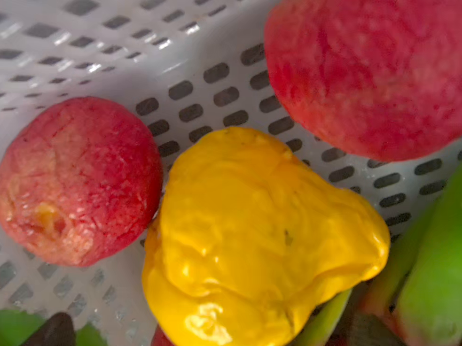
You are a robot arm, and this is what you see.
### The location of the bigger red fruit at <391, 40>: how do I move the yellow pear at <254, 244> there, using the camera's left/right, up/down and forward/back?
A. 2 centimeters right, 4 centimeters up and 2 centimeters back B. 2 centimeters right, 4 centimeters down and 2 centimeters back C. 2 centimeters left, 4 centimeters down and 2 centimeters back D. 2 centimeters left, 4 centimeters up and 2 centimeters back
A

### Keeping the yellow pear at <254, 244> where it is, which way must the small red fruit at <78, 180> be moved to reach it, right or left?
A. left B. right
B

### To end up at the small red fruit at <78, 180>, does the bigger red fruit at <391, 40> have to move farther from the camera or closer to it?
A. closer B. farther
B

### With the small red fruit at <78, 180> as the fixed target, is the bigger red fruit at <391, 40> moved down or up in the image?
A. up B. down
B

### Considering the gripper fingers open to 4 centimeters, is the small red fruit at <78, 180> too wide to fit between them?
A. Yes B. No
A

